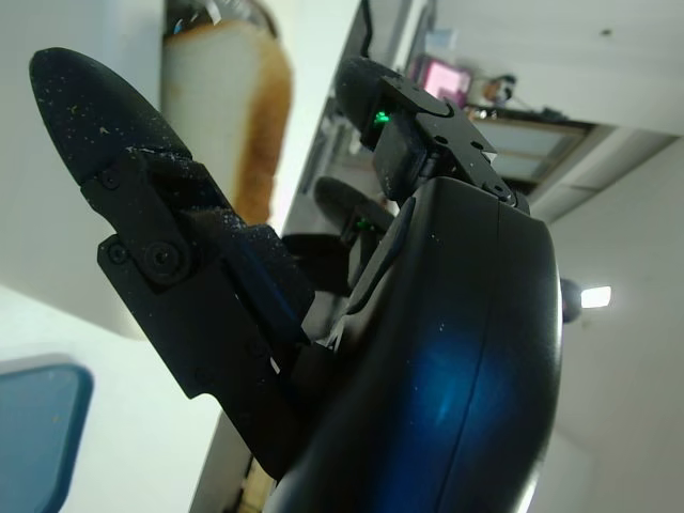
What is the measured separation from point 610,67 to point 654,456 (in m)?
3.553

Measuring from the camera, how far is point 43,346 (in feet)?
0.815

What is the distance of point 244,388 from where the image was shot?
64 millimetres

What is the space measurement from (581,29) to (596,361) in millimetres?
3095

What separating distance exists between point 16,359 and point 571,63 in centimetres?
451.4

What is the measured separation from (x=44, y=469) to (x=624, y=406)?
12.035 ft

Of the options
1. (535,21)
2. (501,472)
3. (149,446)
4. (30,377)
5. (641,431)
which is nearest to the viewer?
(501,472)

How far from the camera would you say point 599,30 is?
287.3cm

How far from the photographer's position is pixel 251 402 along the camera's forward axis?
2.52 inches

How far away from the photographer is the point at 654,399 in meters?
2.416

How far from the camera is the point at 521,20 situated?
2.936 m

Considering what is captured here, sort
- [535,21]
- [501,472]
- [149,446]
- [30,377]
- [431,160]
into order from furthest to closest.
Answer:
[535,21] → [149,446] → [30,377] → [431,160] → [501,472]

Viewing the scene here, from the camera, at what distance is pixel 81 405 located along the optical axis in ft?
0.926

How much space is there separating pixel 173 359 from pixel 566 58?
14.508ft

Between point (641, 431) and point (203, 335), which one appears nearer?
point (203, 335)

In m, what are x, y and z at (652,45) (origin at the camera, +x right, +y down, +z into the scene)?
(3.050, -1.947, 2.881)

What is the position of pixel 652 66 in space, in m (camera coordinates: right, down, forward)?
(3.245, -1.857, 3.089)

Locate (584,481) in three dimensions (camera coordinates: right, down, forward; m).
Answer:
(2.023, 1.839, 2.481)

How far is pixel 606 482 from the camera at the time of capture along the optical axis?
7.750 ft

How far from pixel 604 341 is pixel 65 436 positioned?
3.992m

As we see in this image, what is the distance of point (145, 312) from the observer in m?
0.065

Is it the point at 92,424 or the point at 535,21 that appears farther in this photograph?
the point at 535,21

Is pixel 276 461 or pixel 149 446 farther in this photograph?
pixel 149 446
